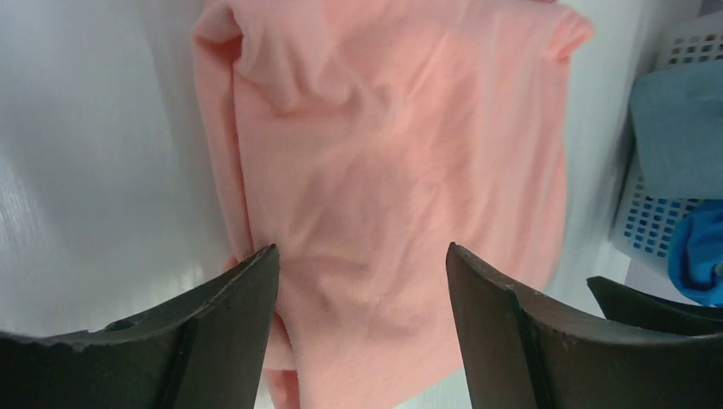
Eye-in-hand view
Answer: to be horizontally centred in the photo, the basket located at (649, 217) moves left.
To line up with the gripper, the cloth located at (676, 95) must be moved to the left in this image.
